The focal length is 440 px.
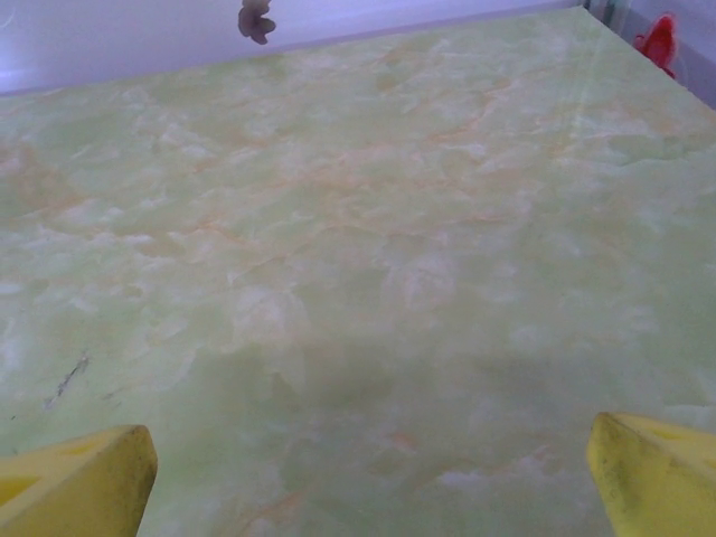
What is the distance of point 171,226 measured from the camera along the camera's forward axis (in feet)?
0.804

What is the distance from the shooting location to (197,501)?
150 millimetres

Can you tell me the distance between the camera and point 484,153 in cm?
26.2

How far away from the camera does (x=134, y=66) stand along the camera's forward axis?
0.393 metres

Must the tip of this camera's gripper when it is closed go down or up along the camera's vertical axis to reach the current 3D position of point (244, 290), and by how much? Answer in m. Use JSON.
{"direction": "up", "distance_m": 0.026}

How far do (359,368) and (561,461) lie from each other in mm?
79

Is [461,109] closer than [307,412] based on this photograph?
No

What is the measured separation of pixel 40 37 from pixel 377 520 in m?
0.452

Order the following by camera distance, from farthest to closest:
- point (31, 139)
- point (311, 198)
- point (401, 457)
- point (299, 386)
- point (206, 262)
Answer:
point (31, 139) → point (311, 198) → point (206, 262) → point (299, 386) → point (401, 457)

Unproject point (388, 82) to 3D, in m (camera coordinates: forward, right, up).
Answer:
(0.331, 0.021, 0.143)

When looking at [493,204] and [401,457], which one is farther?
[493,204]

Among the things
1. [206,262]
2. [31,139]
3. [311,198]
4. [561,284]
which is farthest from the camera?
[31,139]

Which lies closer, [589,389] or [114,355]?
[589,389]

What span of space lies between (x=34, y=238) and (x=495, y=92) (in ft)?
1.016

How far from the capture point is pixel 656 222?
214 millimetres

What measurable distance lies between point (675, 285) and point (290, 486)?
0.180m

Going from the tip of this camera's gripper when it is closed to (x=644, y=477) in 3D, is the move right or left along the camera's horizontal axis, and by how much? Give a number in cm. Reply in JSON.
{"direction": "right", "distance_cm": 4.8}

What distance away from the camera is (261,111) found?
12.57 inches

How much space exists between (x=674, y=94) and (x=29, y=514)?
37.1 centimetres

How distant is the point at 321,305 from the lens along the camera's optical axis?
7.85 inches

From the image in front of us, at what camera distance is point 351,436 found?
160mm

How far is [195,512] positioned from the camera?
0.147 m

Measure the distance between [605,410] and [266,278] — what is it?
0.154 metres

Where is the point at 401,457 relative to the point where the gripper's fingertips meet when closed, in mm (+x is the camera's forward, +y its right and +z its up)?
(60, 12, -30)

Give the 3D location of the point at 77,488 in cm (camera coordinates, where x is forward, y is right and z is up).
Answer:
(7.2, -4.7, -3.7)

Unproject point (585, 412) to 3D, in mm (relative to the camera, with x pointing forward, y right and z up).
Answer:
(157, 82, -52)

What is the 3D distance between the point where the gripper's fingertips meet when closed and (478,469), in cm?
7.5
